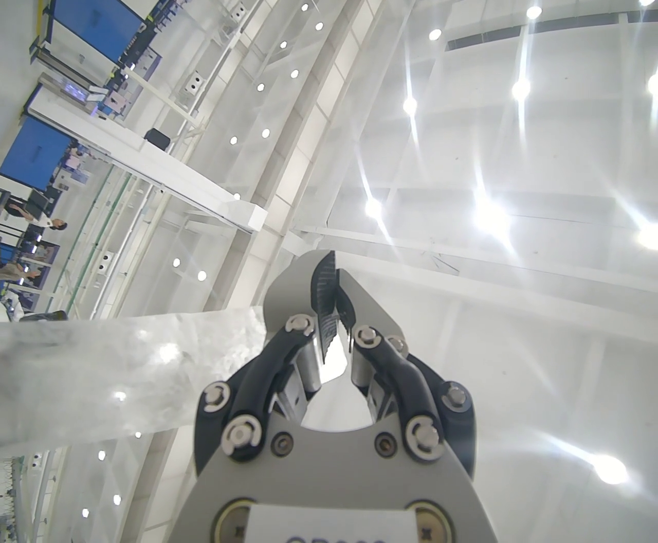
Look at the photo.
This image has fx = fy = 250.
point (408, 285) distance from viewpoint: 684.2 cm
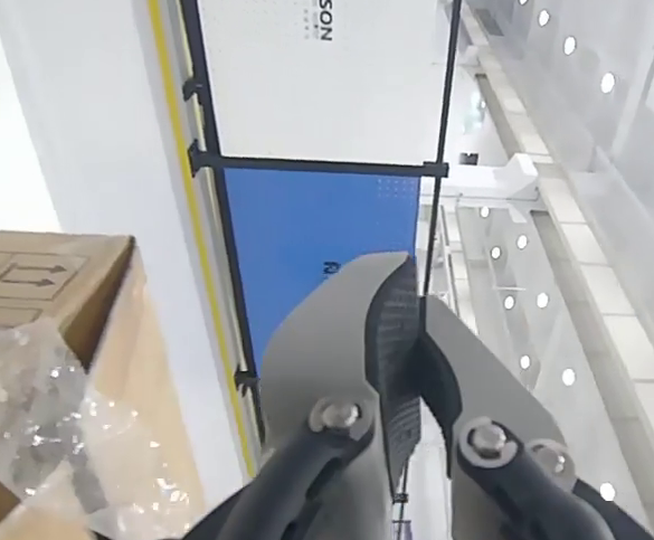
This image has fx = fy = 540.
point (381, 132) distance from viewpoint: 240.7 cm
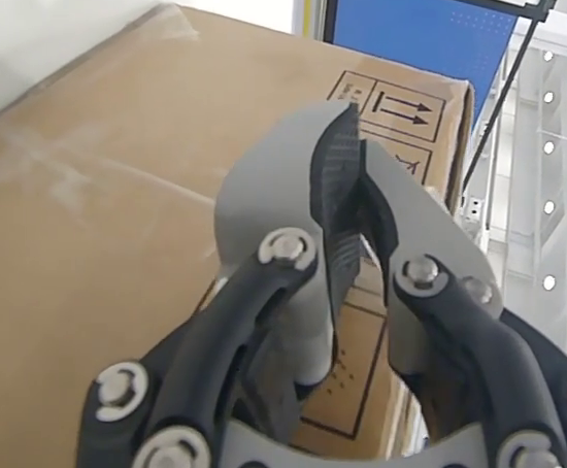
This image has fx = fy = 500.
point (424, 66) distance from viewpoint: 252.8 cm
